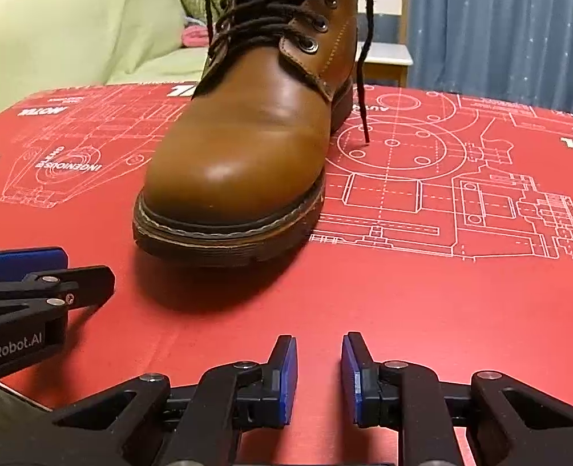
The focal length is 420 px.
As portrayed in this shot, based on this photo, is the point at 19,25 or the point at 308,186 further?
the point at 19,25

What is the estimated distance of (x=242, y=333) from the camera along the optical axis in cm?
17.8

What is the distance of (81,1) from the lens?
121.7 cm

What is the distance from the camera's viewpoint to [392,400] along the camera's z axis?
0.09 m

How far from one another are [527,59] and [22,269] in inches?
103.04

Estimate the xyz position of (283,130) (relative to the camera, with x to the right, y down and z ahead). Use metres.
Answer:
(-0.002, -0.050, 0.206)

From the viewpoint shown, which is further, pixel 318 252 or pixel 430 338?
pixel 318 252

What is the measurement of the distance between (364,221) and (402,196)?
37 millimetres

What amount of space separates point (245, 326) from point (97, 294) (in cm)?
8.3

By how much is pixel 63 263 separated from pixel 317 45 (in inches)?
7.51

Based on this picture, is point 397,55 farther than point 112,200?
Yes

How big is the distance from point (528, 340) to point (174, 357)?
155 mm

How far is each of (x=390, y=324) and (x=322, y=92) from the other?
13.3 centimetres

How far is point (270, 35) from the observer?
232mm

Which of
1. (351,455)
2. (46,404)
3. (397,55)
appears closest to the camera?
(351,455)

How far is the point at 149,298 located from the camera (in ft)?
0.68

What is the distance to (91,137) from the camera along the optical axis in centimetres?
38.3

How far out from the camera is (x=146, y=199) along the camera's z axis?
0.655 ft

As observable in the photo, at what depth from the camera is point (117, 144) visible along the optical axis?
0.36m

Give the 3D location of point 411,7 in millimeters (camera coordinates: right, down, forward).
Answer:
(671, -1266, 2065)

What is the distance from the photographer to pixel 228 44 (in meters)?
0.24

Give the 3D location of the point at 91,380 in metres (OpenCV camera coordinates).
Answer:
(-0.083, 0.061, 0.158)

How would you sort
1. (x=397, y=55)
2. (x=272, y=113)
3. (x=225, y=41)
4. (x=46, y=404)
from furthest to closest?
(x=397, y=55) → (x=225, y=41) → (x=272, y=113) → (x=46, y=404)
